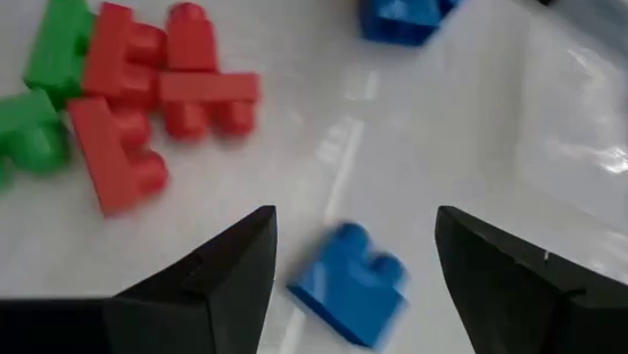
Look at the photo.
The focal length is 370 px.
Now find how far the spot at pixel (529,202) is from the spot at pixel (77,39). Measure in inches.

14.8 in

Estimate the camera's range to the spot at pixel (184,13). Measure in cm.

24.9 cm

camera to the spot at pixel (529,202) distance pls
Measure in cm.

33.4 cm

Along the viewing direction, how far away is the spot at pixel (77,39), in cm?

22.5 cm

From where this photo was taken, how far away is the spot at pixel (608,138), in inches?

15.7 in

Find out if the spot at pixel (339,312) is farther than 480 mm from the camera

no

